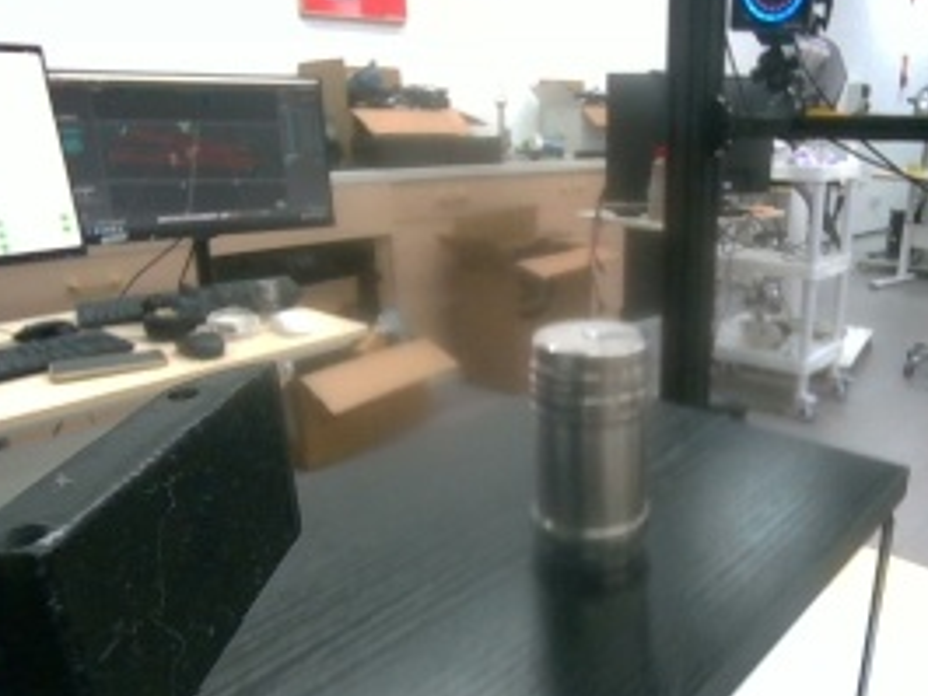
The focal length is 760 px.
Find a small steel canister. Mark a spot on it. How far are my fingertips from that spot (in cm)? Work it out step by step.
Where the fingertips would meet: pixel (652, 409), depth ≈ 11.2 cm
Small steel canister: pixel (590, 361), depth ≈ 23.4 cm
Forward = object depth − fingertip depth = 23.4 − 11.2 = 12.2 cm
Right of the fingertips ≈ -0.8 cm
Down from the fingertips ≈ -0.7 cm
Straight-line distance = √(forward² + right² + down²) = √(12.2² + (-0.8)² + (-0.7)²) = 12.2 cm
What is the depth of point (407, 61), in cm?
325.1
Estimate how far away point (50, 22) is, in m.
2.419
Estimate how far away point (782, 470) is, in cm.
33.4
